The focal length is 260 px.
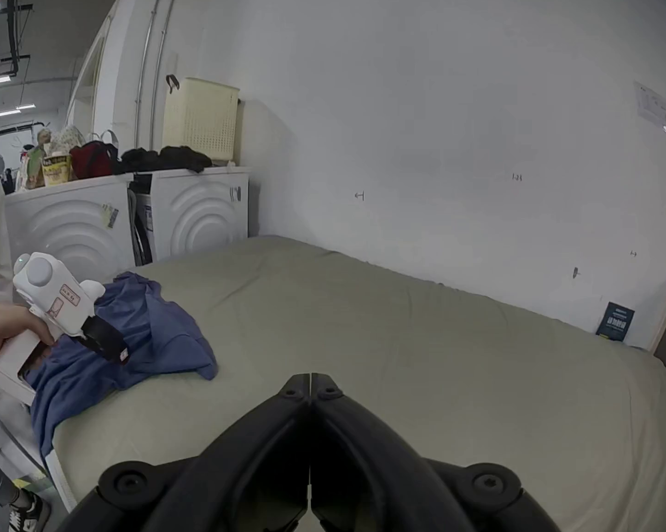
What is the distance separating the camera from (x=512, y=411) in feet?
1.237

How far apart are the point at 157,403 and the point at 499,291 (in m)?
1.137

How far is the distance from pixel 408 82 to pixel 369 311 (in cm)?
93.5

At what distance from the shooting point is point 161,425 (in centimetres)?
29.1

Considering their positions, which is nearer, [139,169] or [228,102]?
[139,169]

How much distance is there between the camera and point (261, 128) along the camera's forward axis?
4.372ft

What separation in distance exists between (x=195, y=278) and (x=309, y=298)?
371mm

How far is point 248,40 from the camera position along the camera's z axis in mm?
1204

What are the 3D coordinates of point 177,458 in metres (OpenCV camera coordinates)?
(-0.207, 0.267, 0.249)

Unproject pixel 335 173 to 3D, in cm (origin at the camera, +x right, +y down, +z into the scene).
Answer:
(1.5, -43.5, 118.3)

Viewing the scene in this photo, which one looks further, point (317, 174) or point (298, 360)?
point (317, 174)

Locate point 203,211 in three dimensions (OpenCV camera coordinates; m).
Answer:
(-0.599, -0.256, 1.101)

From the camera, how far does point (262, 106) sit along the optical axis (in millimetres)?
1292

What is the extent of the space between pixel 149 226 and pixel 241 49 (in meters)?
1.322

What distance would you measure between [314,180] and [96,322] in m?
1.128

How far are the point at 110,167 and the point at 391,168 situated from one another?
1.121 metres

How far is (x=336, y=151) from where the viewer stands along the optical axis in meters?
1.152

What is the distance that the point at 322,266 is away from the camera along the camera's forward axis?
38.85 inches

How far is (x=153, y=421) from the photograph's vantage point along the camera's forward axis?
293 millimetres

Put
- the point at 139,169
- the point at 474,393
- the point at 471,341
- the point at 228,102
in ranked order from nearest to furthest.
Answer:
the point at 474,393
the point at 471,341
the point at 139,169
the point at 228,102

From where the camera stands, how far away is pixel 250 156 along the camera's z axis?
1427 millimetres

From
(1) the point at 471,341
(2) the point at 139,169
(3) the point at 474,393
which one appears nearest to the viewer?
(3) the point at 474,393
